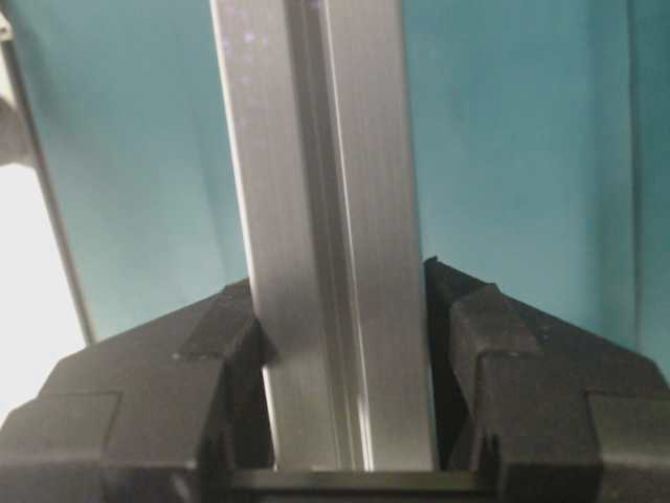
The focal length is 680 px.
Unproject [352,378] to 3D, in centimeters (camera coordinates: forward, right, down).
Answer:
(11.7, 0.4, 2.0)

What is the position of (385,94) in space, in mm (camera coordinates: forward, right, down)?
(101, 8, -25)

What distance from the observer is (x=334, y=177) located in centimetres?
10.8

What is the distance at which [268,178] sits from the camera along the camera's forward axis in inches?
4.11

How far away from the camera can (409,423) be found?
0.379 feet

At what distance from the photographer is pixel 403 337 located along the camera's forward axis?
11.1 centimetres

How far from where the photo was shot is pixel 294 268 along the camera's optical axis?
0.355ft

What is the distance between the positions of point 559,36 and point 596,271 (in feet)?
0.51

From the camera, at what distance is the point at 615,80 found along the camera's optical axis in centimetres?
41.7

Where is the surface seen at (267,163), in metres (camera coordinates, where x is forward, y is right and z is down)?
(0.104, -0.010, -0.015)

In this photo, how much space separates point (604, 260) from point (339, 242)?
0.39 meters

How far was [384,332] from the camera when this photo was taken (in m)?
0.11

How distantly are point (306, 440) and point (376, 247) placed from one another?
0.04 m

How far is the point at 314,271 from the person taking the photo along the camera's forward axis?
108mm

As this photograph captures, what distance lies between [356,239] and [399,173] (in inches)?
0.49

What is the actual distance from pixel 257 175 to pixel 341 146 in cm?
1.4

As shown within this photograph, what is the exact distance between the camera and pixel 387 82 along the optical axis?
0.329 feet
